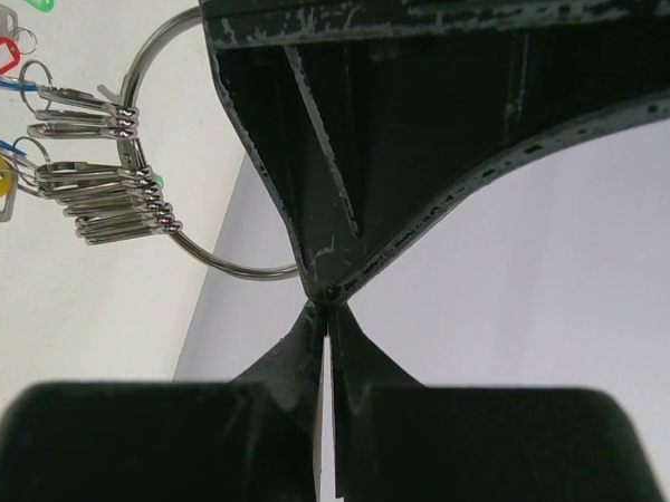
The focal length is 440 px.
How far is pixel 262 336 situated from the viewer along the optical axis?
29.86 inches

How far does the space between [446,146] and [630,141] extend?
2.835 ft

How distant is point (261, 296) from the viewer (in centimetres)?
77.4

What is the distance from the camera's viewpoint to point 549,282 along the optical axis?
0.72m

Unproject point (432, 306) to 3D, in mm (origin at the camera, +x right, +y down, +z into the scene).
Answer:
(165, 94, 737)

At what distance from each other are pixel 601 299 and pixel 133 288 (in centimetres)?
71.7

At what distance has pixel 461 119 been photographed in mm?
81

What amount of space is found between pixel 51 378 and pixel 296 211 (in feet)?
1.54

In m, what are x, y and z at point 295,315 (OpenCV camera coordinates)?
(-0.070, 0.112, 0.761)

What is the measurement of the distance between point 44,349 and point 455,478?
51.8cm

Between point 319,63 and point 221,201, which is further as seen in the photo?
point 221,201

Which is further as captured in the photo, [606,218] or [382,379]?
[606,218]

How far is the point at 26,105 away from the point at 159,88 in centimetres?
18.8

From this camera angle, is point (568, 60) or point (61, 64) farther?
point (61, 64)

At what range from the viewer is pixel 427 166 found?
0.298 ft

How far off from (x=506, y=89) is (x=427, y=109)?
1.7cm

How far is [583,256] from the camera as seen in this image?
72.9 cm

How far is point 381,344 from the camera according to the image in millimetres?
732

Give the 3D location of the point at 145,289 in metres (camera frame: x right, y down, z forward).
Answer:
(-0.261, 0.053, 0.595)

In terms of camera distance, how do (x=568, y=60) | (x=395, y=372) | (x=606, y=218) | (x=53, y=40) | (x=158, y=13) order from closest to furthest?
(x=568, y=60), (x=395, y=372), (x=53, y=40), (x=158, y=13), (x=606, y=218)

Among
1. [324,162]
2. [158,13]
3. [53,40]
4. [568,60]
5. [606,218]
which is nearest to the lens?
[568,60]

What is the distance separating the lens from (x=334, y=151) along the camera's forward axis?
9.7cm

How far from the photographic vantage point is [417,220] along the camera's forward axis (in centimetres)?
9.5
